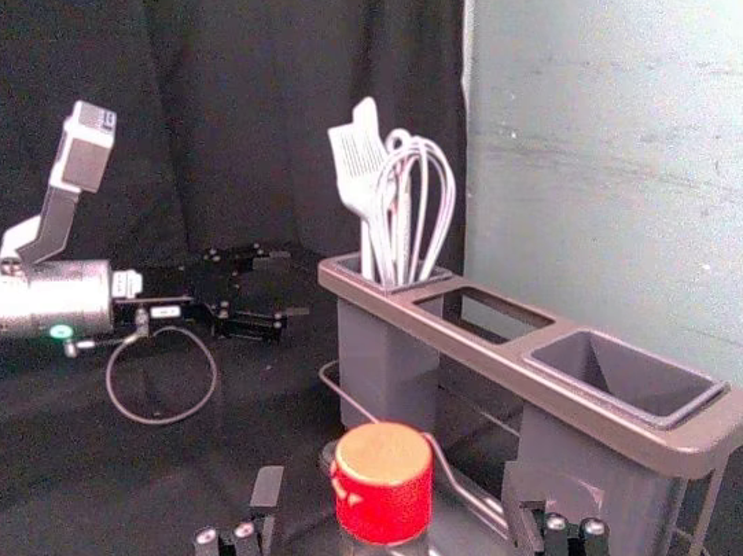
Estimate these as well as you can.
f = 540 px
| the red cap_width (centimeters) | 2.9 |
